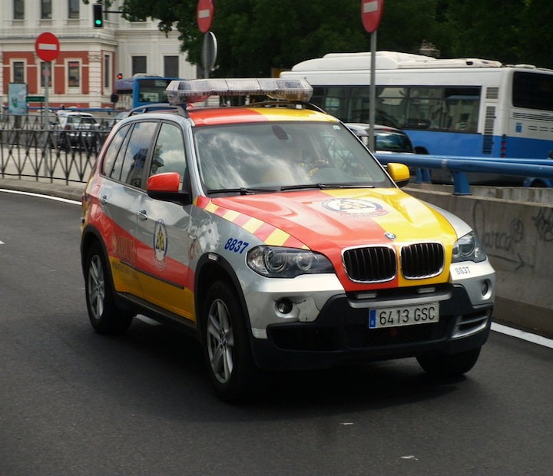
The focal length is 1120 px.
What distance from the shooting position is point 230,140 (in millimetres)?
7125

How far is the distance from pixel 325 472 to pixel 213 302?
63.6 inches

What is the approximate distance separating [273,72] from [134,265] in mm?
24684

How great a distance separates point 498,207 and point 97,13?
1067 inches

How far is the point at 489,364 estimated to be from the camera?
7.21 metres

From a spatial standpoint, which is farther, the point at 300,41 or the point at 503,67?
the point at 300,41

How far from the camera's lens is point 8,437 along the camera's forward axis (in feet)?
18.2

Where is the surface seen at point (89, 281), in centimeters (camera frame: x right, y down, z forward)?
(-145, 34, 864)

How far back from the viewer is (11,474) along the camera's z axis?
4949 mm

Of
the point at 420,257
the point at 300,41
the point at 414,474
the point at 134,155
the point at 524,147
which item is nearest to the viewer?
the point at 414,474

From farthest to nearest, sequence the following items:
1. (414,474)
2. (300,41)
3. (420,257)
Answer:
(300,41) > (420,257) > (414,474)

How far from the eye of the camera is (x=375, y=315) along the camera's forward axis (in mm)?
5832

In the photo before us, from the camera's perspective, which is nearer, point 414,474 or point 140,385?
point 414,474

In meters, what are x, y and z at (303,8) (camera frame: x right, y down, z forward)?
(0.90, -7.57, 36.94)

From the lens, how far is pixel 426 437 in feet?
17.9

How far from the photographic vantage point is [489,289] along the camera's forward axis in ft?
20.7

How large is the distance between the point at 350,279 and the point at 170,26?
122 ft

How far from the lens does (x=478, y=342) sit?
6332 millimetres

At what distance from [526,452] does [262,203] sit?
6.94ft

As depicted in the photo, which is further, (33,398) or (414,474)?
(33,398)

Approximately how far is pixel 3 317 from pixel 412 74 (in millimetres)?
19978

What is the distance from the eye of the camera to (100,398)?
20.8ft

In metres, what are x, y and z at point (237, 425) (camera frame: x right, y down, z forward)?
(-0.20, 0.96, 5.75)
